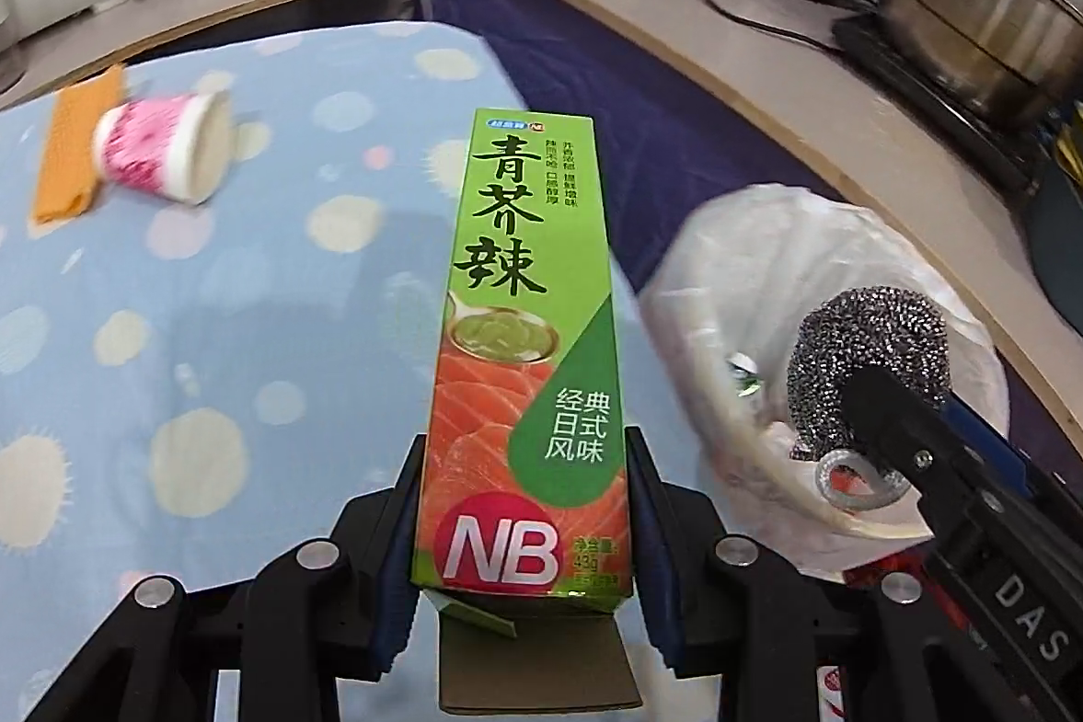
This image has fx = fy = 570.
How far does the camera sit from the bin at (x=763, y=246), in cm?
38.7 centimeters

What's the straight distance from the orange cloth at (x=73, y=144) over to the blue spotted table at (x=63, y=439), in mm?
224 millimeters

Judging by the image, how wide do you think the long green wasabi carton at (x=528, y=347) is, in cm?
3.7 centimeters

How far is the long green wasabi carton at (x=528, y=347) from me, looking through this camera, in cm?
11.6 centimeters

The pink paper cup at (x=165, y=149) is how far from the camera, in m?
0.279 meters

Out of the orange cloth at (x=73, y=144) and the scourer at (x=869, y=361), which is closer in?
the scourer

